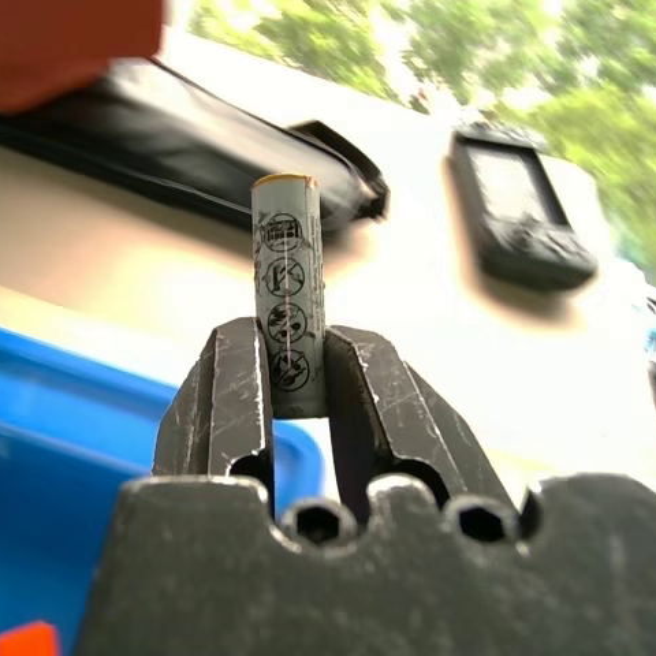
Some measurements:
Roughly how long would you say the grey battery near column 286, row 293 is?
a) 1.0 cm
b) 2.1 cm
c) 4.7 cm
c

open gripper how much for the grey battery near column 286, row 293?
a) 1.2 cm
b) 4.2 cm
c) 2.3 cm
a

